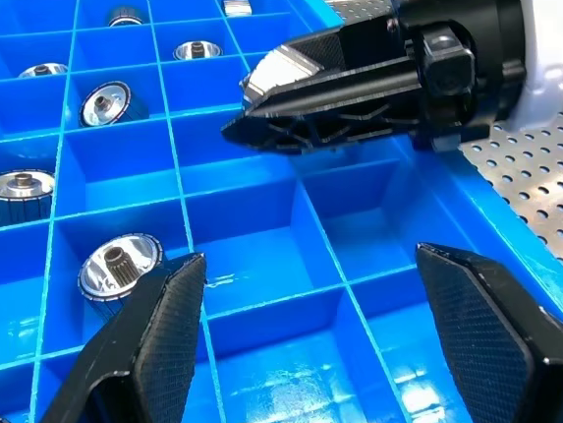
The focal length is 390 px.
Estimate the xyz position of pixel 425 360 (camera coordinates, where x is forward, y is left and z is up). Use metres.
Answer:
(0.161, -0.060, -0.062)

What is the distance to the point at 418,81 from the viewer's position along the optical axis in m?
0.131

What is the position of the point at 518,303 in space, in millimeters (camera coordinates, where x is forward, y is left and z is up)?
(71, -43, -17)

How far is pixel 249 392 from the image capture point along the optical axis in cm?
15.0

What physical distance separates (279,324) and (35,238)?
110 mm

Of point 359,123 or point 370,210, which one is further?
point 370,210

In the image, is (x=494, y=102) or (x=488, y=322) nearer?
(x=488, y=322)

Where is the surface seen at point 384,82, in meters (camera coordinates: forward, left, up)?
(0.133, -0.036, 0.045)

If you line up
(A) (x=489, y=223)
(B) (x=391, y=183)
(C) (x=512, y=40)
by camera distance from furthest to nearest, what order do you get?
(B) (x=391, y=183), (A) (x=489, y=223), (C) (x=512, y=40)

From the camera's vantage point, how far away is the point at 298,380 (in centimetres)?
15.4

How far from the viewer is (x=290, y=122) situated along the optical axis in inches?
5.81

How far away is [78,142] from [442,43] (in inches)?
6.81

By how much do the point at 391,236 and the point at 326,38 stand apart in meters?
0.101

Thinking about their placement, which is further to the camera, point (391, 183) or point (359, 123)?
point (391, 183)

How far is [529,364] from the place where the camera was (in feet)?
0.206

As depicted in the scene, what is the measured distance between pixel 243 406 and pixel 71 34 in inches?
10.21

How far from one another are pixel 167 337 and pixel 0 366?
0.283ft

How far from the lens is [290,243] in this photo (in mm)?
197

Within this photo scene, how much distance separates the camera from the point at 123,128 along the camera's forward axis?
19.9cm

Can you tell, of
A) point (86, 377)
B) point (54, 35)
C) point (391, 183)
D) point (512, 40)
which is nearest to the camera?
point (86, 377)

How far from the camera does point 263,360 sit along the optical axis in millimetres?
158

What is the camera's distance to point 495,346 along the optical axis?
71 mm

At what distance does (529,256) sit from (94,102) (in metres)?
0.225
